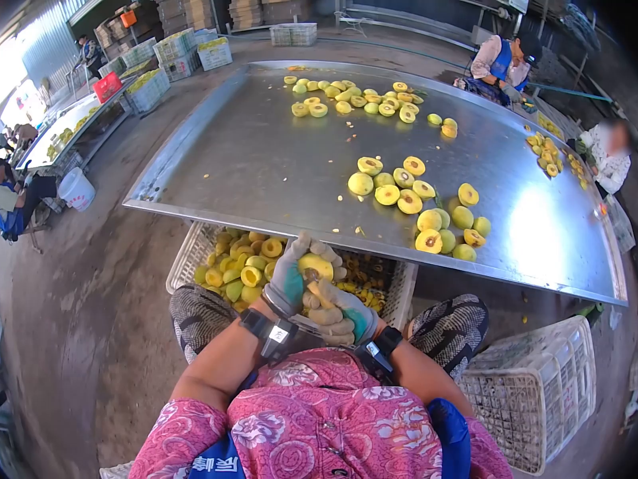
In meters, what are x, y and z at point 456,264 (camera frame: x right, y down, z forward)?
(0.305, 0.051, 0.478)

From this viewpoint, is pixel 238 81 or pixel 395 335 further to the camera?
pixel 238 81

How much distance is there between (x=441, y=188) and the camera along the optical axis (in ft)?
2.097

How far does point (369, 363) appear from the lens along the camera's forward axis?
33.7cm

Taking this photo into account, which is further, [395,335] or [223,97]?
[223,97]

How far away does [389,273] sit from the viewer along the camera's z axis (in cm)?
92.5

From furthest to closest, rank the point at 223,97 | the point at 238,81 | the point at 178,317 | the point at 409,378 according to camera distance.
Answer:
the point at 238,81, the point at 223,97, the point at 178,317, the point at 409,378

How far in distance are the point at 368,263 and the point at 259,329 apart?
65.9 cm

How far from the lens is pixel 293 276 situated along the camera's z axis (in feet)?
1.275

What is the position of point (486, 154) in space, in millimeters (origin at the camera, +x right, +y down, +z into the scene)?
(659, -333, 749)

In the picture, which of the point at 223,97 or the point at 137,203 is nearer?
the point at 137,203

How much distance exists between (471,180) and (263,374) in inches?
31.00

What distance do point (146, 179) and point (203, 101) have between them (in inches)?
19.54

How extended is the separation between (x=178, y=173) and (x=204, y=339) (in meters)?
0.555

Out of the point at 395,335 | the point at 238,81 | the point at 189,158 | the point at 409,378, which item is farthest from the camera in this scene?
the point at 238,81

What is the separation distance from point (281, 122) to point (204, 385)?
835 mm

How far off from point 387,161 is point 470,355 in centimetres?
56.1

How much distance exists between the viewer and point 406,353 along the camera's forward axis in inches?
13.80

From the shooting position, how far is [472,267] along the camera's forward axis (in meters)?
0.473

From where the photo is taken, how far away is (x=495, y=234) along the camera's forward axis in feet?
1.890

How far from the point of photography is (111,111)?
5.341 feet

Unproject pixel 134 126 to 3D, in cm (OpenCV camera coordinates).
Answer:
(-175.8, -112.3, 167.6)

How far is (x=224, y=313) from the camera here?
0.495 metres
